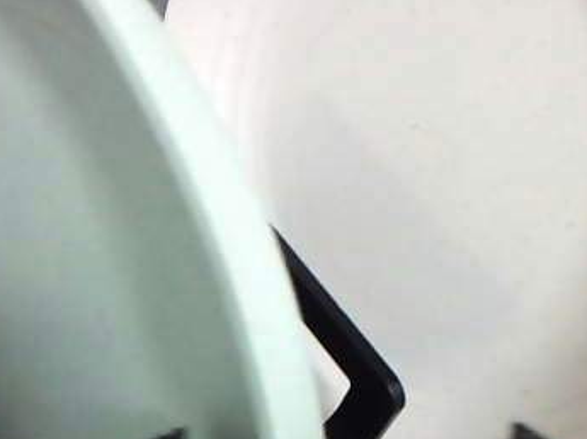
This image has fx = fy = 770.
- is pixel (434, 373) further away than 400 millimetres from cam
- no
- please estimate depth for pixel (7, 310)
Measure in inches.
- Around 7.5 inches.
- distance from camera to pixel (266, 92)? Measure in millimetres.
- 283 millimetres from the camera.
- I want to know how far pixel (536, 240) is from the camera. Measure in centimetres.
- About 22.3 centimetres from the camera.
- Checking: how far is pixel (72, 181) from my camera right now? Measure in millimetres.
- Roughly 168 millimetres from the viewpoint.
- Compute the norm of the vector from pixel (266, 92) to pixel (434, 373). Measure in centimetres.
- My estimate is 11.6 centimetres.
